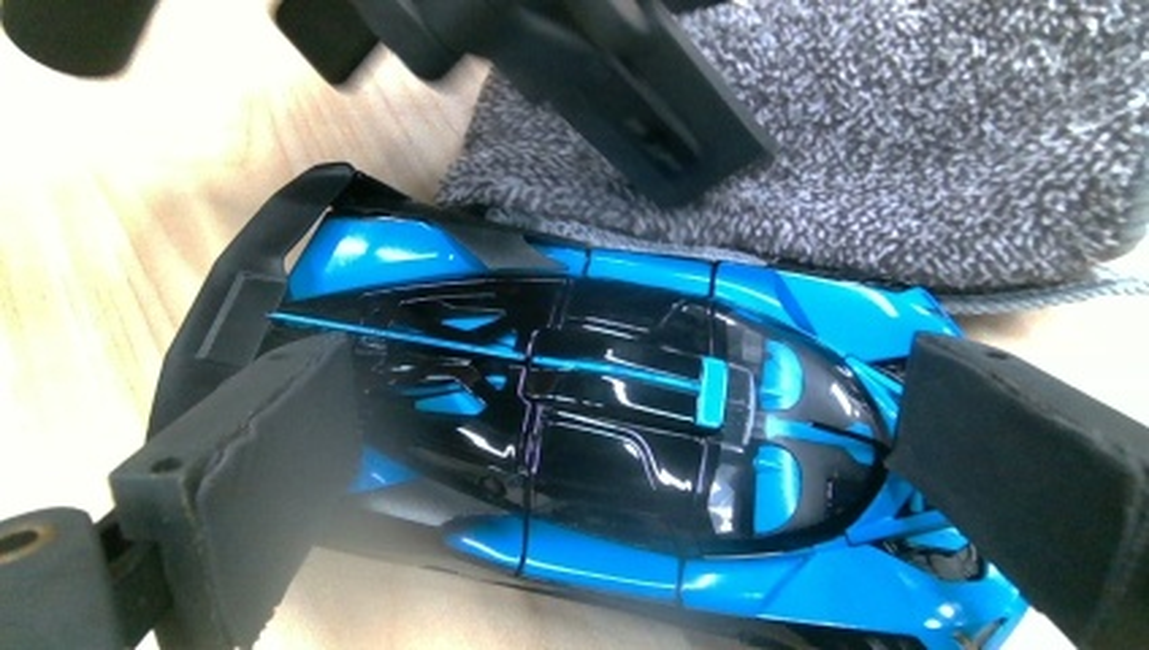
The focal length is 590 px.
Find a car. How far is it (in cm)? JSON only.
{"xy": [627, 402], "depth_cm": 9.1}
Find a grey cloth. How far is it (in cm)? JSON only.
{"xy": [952, 112], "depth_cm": 11.7}
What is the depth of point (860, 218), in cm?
11.9
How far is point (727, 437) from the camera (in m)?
0.091
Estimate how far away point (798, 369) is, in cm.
10.3
